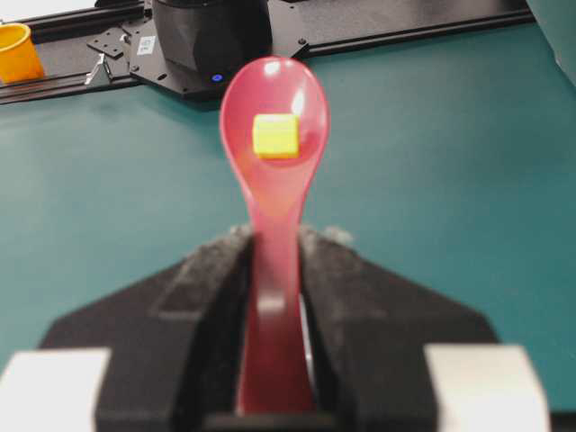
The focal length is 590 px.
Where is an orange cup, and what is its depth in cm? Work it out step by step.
Pixel: (18, 49)
Endpoints: (21, 23), (21, 81)
Size in pixels = 81 - 23 = 58 px
True size ≈ 6.4 cm
Depth = focal length * true size / size in pixels = 590 * 6.4 / 58 = 65.1 cm
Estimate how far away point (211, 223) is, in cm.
50.9
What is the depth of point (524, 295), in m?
0.434
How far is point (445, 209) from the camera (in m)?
0.497
